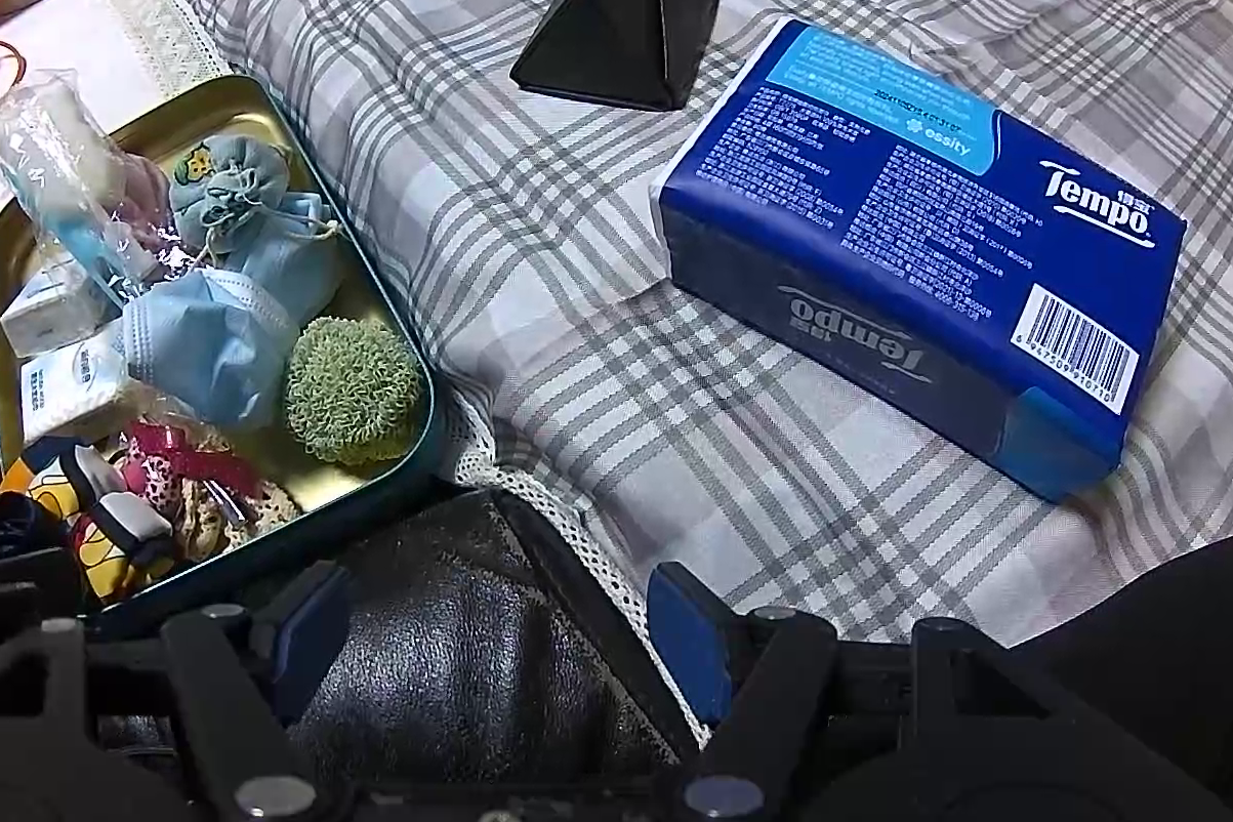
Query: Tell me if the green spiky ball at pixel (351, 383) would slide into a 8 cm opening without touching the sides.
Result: Yes.
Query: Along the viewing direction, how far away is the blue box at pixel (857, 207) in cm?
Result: 19.3 cm.
